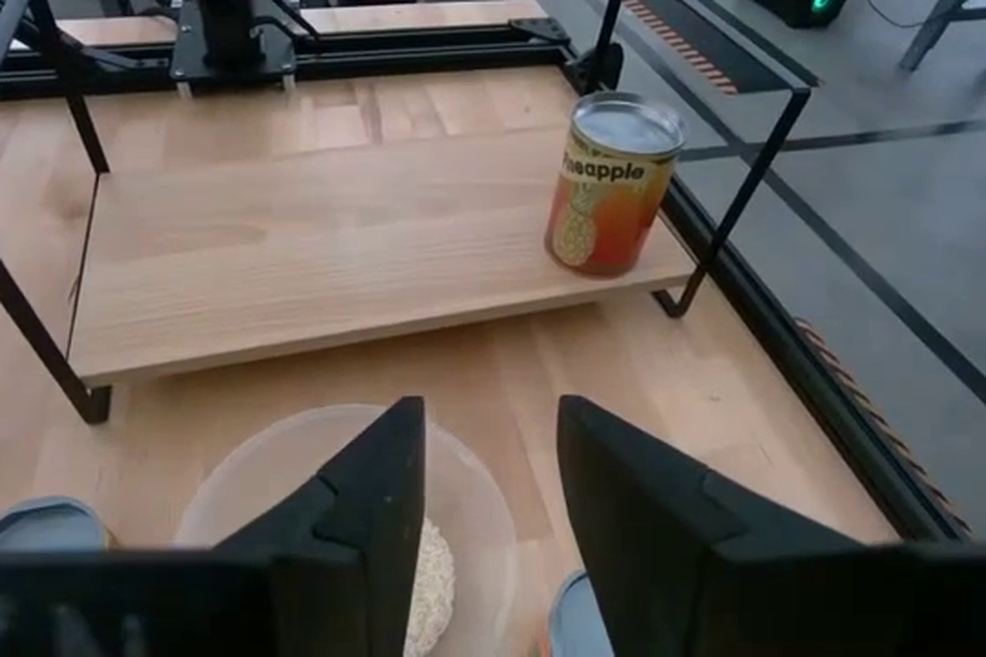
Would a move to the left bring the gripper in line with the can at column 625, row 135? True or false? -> False
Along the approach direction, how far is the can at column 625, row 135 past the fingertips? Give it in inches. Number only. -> 10.5
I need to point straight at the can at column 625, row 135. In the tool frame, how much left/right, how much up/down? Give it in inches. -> right: 3.7, then up: 1.5
